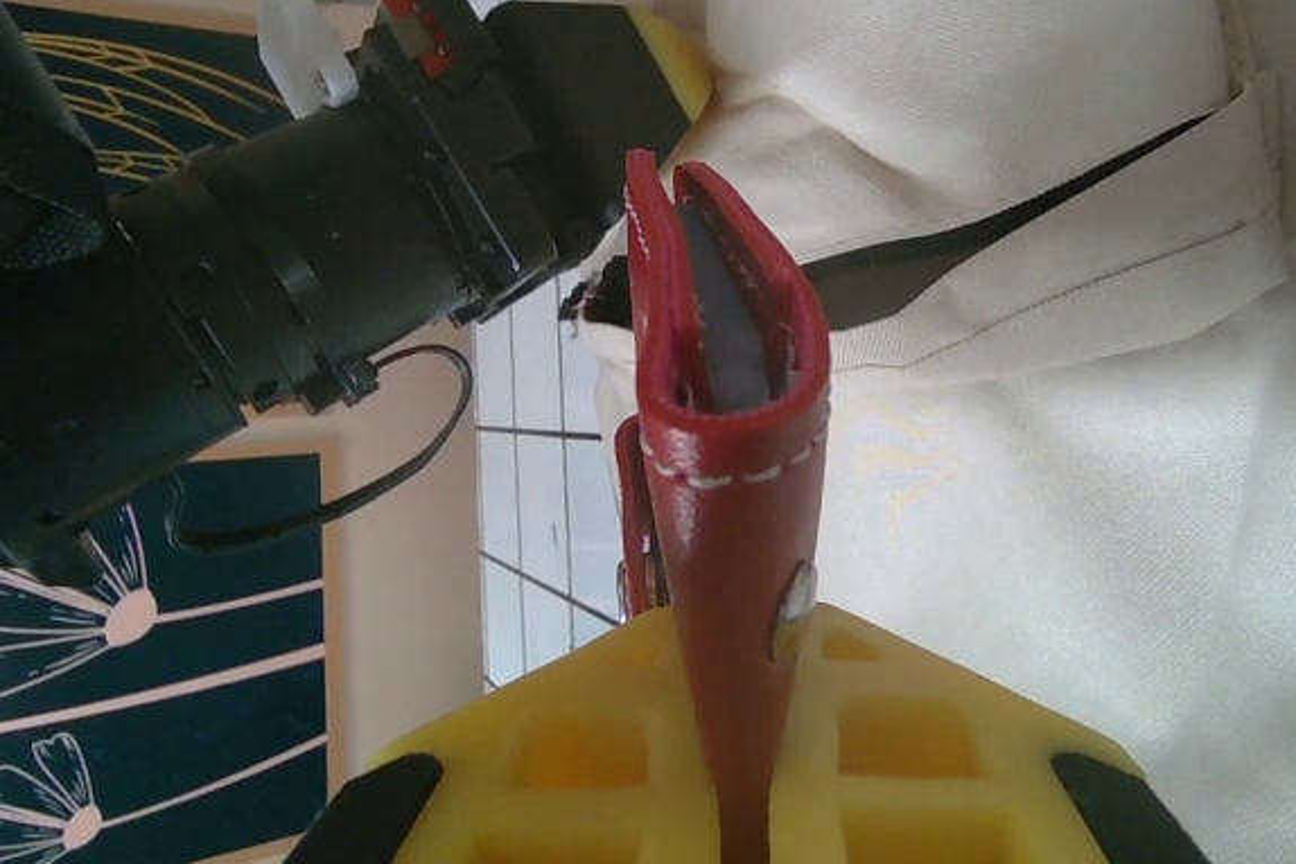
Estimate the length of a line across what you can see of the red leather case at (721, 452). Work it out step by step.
Actual span ≈ 4.5 cm
Endpoints: (709, 766), (732, 191)
Span in the image = √((732 - 709)² + (766 - 191)²) = 575 px
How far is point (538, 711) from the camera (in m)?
0.07
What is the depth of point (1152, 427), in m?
0.18
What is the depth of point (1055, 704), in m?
0.21
